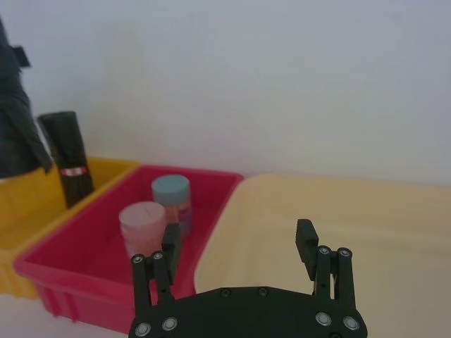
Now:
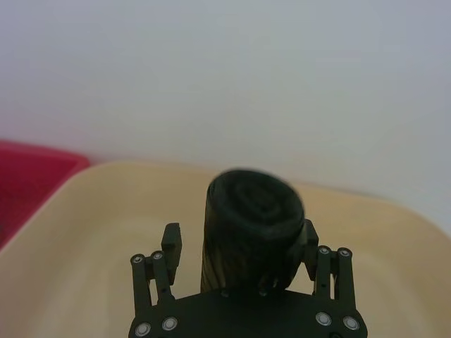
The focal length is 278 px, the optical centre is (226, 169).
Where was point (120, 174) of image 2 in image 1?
[265, 187]
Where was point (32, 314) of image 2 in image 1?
[228, 269]
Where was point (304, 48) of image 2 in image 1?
[393, 87]
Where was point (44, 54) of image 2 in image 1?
[219, 115]
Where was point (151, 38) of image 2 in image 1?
[288, 96]
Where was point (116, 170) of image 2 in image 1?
[263, 184]
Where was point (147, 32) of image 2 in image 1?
[286, 93]
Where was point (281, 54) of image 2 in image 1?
[377, 94]
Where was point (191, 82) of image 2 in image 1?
[314, 120]
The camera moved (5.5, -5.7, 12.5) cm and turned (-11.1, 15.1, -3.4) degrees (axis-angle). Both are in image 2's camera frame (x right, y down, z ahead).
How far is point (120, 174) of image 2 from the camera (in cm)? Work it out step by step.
Match in image 1: (265, 187)
Lens distortion: small
Without the rotation = (265, 187) rotated by (11.1, -15.1, 3.4) degrees = (192, 133)
Shift in x = 192 - 120 = 72 px
Pixels from centre = 192 - 226 = -34 px
Depth = (focal length × move right - pixels from centre × move ahead) / shift = (278 × 5.5 - (-34) × 12.5) / 72 = (1529 - (-425)) / 72 = 1954 / 72 = 27.1 cm
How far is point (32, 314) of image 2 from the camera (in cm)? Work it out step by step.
Match in image 1: (228, 269)
Lens distortion: small
Without the rotation = (228, 269) rotated by (11.1, -15.1, 3.4) degrees = (150, 211)
Shift in x = 150 - 32 = 118 px
Pixels from centre = 150 - 226 = -76 px
Depth = (focal length × move right - pixels from centre × move ahead) / shift = (278 × 5.5 - (-76) × 12.5) / 118 = (1529 - (-950)) / 118 = 2479 / 118 = 21.0 cm
